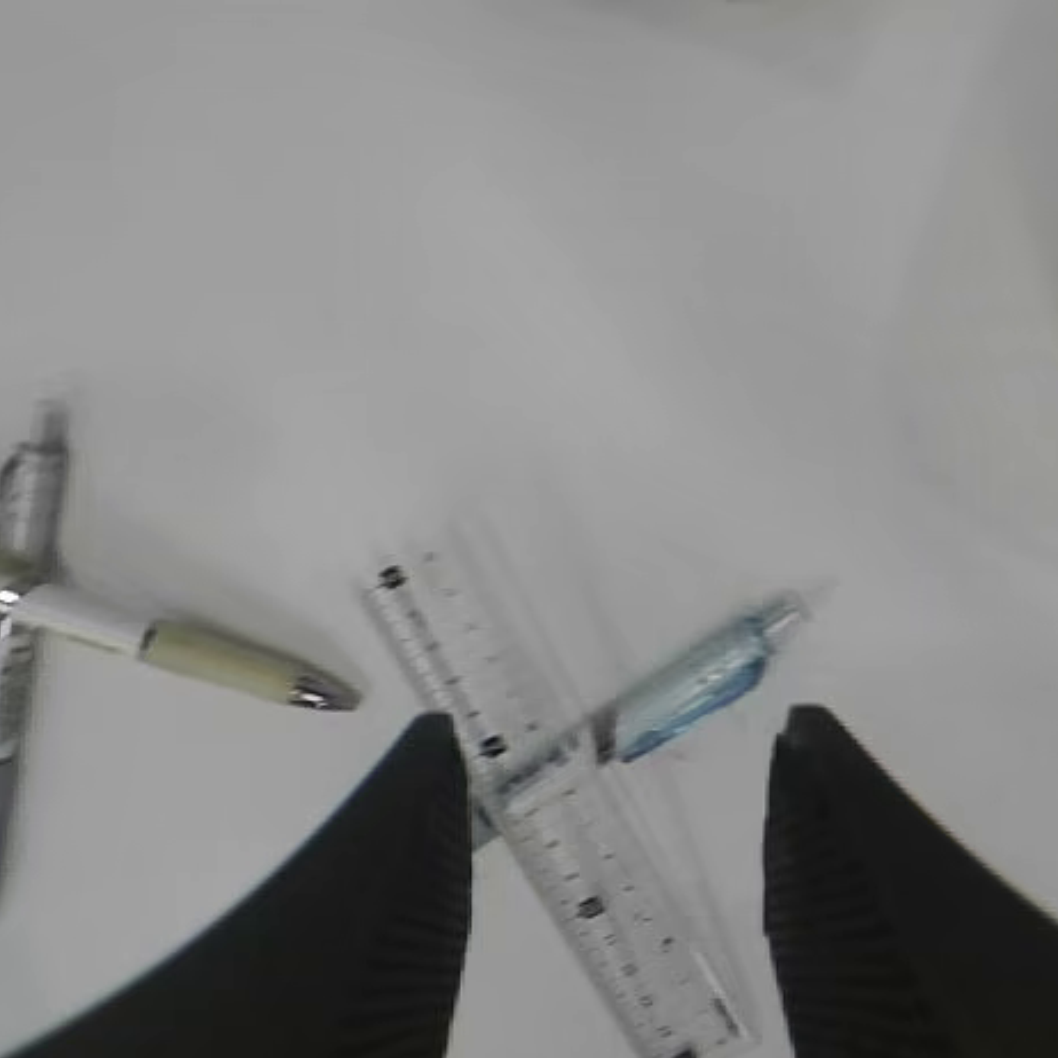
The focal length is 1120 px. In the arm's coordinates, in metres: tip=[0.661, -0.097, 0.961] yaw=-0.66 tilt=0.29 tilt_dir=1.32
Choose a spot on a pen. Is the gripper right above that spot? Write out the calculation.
Pen: at (33, 475)
Where the gripper would land: (676, 502)
Error right in the picture ≈ -0.166 m
Error up in the picture ≈ 0.007 m
Picture right, in the arm's axes = (cos(yaw), sin(yaw)) = (cos(-0.66), sin(-0.66)) = (0.790, -0.613)
Picture up, in the arm's axes = (-sin(yaw), cos(yaw)) = (0.613, 0.790)
Move = error right × picture right + error up × picture up = -0.166 × (0.790, -0.613) + 0.007 × (0.613, 0.790) = (-0.127, 0.107) m
Goal = tip + move = (0.661, -0.097) + (-0.127, 0.107) = (0.534, 0.010) m
Length of the move = √((-0.127)² + 0.107²) = 0.166 m
Lined up (within 0.02 m)? 0.166 ≥ 0.02, so no
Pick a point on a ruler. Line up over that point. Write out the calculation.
Ruler: at (548, 795)
Where the gripper would land: (676, 502)
Error right in the picture ≈ -0.031 m
Error up in the picture ≈ -0.073 m
Picture right, in the arm's axes = (cos(yaw), sin(yaw)) = (cos(-0.66), sin(-0.66)) = (0.790, -0.613)
Picture up, in the arm's axes = (-sin(yaw), cos(yaw)) = (0.613, 0.790)
Move = error right × picture right + error up × picture up = -0.031 × (0.790, -0.613) + (-0.073) × (0.613, 0.790) = (-0.069, -0.039) m
Goal = tip + move = (0.661, -0.097) + (-0.069, -0.039) = (0.592, -0.136) m
Length of the move = √((-0.069)² + (-0.039)²) = 0.079 m
Lined up already (within 0.02 m)? 0.079 ≥ 0.02, so no
